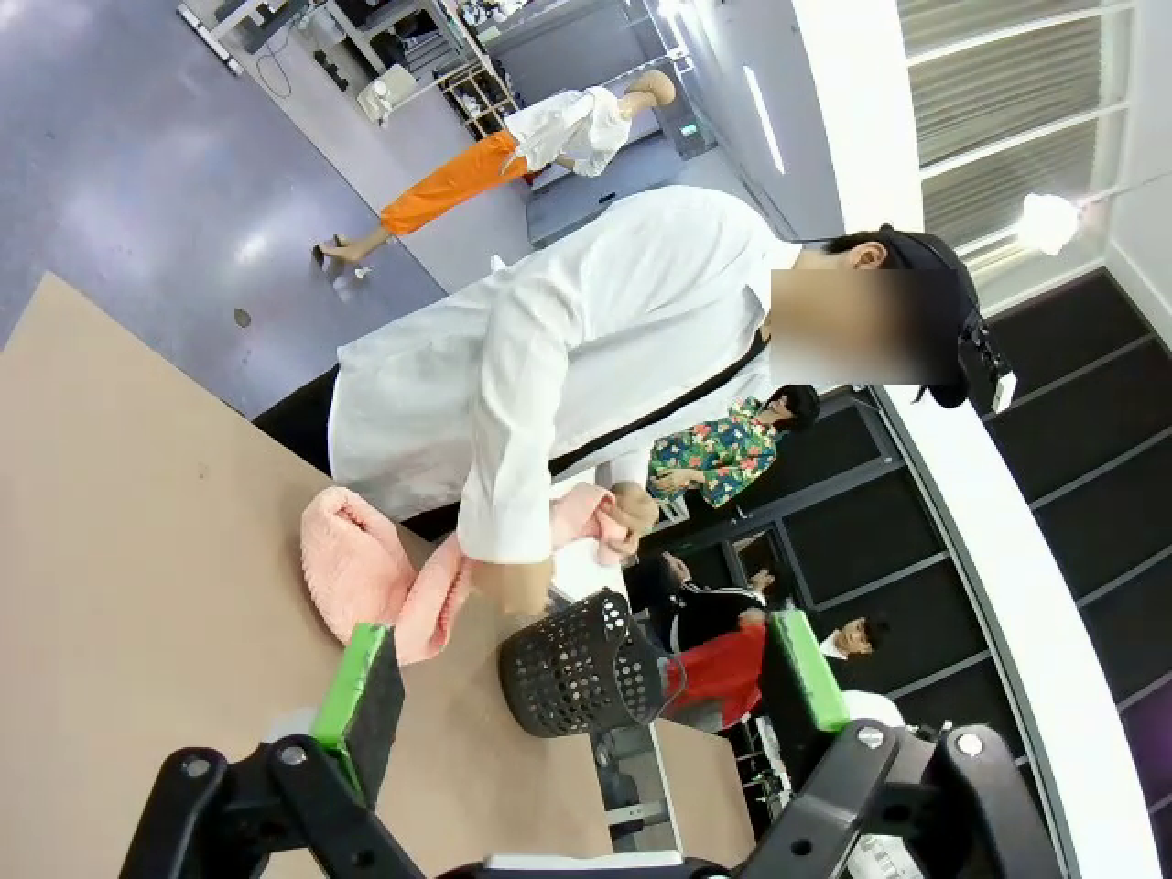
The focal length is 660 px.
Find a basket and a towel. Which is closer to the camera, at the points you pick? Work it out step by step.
Basket: at (579, 672), depth ≈ 96.8 cm
Towel: at (363, 577), depth ≈ 70.8 cm
Depths: 70.8 < 96.8
Closer: towel
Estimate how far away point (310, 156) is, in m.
2.95
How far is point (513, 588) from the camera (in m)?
0.73
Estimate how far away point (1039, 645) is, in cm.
344.8
